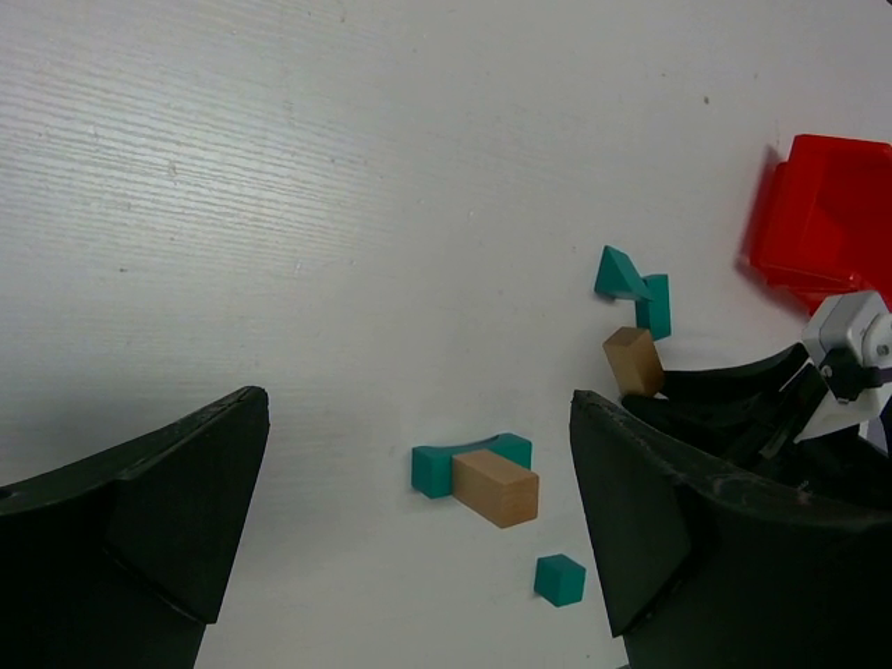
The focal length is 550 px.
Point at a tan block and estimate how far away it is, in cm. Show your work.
Pixel: (491, 484)
Endpoints: (453, 468), (537, 510)
Size in pixels = √((537 - 453)² + (510 - 468)²) = 94 px
True size ≈ 5.3 cm
Depth = focal length × true size / size in pixels = 550 × 5.3 / 94 = 31.0 cm
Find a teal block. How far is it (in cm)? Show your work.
Pixel: (559, 584)
Endpoints: (557, 605), (562, 554)
Size in pixels = √((562 - 557)² + (605 - 554)²) = 51 px
True size ≈ 3.5 cm
Depth = focal length × true size / size in pixels = 550 × 3.5 / 51 = 37.7 cm
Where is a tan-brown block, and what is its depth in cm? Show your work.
Pixel: (633, 356)
Endpoints: (623, 327), (645, 394)
Size in pixels = √((645 - 623)² + (394 - 327)²) = 71 px
True size ≈ 5.3 cm
Depth = focal length × true size / size in pixels = 550 × 5.3 / 71 = 41.1 cm
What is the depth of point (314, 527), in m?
0.308
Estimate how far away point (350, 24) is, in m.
0.287
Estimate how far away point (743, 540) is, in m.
0.064
